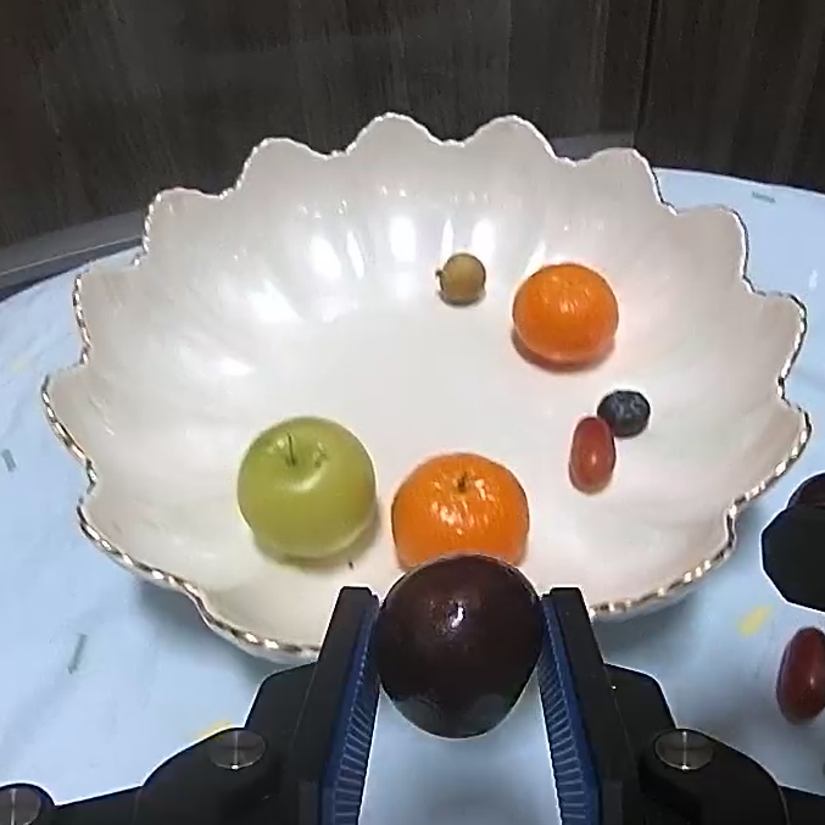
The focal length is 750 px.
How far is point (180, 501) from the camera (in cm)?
26.6
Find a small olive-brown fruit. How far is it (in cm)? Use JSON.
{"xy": [462, 278], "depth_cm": 35.1}
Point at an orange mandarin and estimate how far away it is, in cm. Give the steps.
Location: (458, 513)
Edge pixels: (390, 512), (527, 508)
Apparent span = sqrt((527 - 390)**2 + (512 - 508)**2) = 137 px
Actual span ~ 4.6 cm
Distance = focal length * actual span / apparent span = 750 * 4.6 / 137 = 25.2 cm
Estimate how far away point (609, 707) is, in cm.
8.9
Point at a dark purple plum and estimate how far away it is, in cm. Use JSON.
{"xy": [456, 659], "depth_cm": 10.3}
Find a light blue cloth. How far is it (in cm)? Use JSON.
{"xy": [5, 641], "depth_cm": 24.3}
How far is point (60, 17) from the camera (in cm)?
40.0
